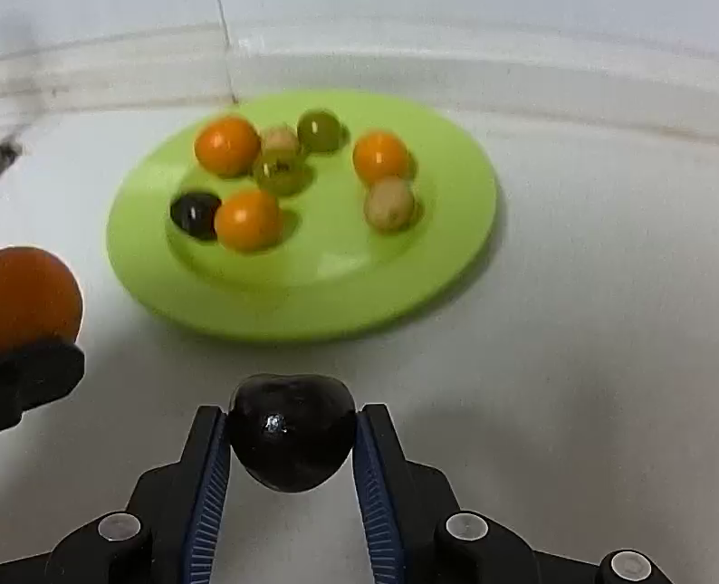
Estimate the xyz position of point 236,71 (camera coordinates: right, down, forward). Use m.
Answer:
(-0.091, -0.169, 0.397)

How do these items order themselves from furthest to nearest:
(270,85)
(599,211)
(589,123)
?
(270,85) → (589,123) → (599,211)

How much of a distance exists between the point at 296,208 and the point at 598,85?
22.8cm

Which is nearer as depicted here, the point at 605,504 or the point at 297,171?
the point at 605,504

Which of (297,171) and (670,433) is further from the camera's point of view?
(297,171)

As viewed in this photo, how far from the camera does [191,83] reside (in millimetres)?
411

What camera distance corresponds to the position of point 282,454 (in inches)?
4.31

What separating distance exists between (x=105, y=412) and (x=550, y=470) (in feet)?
0.625

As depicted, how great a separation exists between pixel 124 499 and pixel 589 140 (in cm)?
34.9

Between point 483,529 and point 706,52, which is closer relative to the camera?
point 483,529

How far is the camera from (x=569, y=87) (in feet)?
1.157

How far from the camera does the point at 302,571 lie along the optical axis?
7.11 inches

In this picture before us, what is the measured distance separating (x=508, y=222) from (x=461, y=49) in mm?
144

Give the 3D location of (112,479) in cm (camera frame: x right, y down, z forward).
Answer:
(-10.0, 7.9, 20.6)

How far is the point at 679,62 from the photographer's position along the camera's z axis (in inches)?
12.82

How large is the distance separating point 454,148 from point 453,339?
0.417 feet

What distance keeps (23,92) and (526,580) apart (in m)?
0.557

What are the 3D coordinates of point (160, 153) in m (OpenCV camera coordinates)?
(-0.127, -0.090, 0.337)

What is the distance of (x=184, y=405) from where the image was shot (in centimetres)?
23.1

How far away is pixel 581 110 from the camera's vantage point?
0.362 m

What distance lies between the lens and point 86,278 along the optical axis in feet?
0.949

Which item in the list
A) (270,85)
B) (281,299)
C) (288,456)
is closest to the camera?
(288,456)

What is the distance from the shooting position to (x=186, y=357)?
0.249 meters
